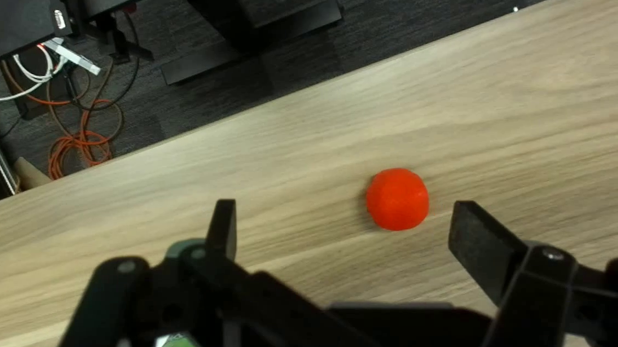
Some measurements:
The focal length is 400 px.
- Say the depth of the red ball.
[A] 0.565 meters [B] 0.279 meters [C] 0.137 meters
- B
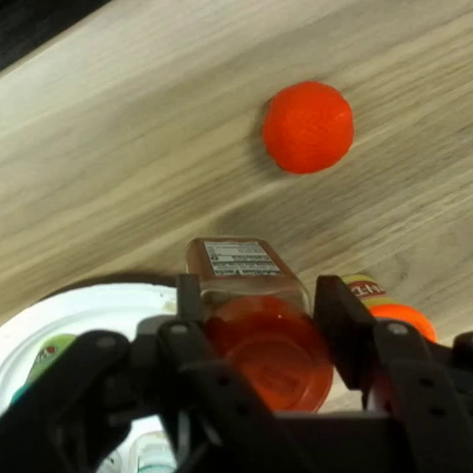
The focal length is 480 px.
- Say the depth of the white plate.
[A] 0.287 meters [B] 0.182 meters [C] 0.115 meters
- A
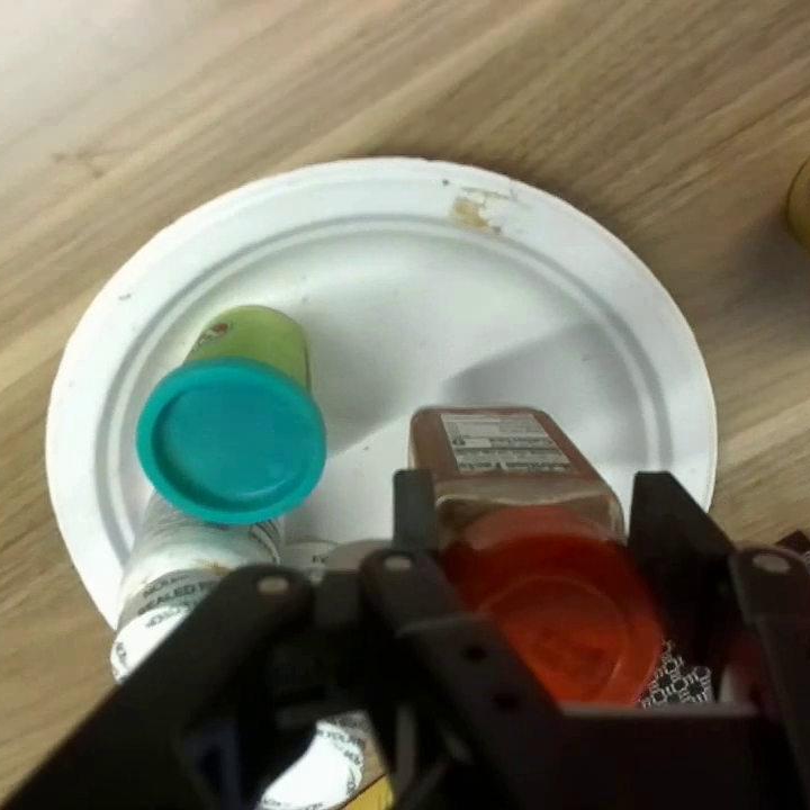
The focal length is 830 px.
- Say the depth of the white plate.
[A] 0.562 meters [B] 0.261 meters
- B
